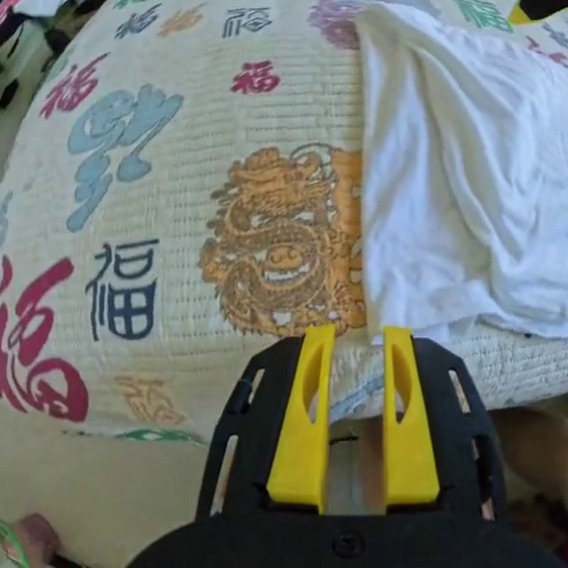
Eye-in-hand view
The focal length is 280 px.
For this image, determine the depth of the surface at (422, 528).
0.037 metres
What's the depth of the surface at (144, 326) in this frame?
0.230 metres
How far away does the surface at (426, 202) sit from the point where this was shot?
0.219 metres
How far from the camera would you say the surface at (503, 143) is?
0.203 metres
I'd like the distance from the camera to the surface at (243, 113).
0.257 metres
